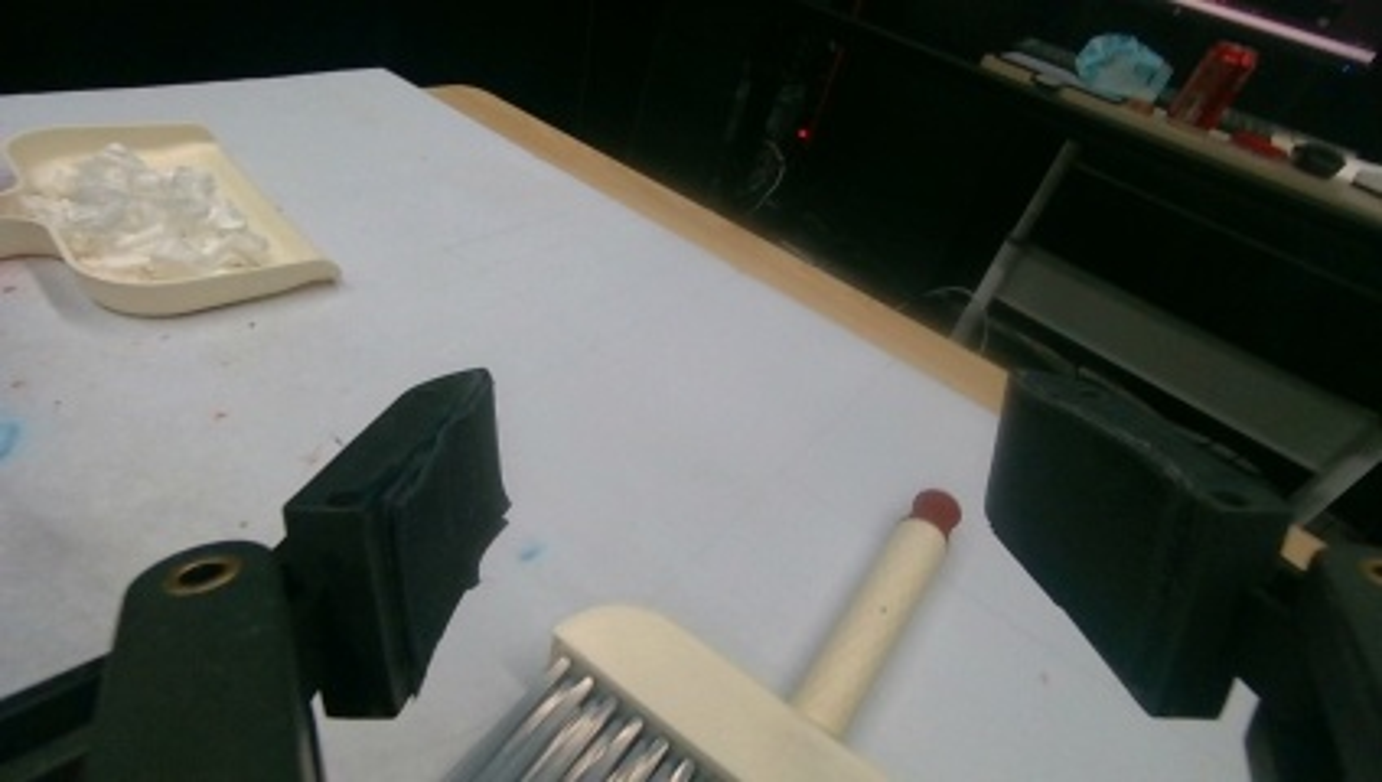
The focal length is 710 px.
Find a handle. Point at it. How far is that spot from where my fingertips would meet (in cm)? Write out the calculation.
Where the fingertips would meet: pixel (745, 431), depth ≈ 11.2 cm
Handle: pixel (871, 614), depth ≈ 25.9 cm
Ahead = object depth − fingertip depth = 25.9 − 11.2 = 14.7 cm
Right of the fingertips ≈ 5.8 cm
Down from the fingertips ≈ 7.6 cm
Total distance = √(ahead² + right² + down²) = √(14.7² + 5.8² + 7.6²) = 17.5 cm
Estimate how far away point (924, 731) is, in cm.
25.0
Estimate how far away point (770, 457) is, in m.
0.34
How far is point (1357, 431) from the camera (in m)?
1.36
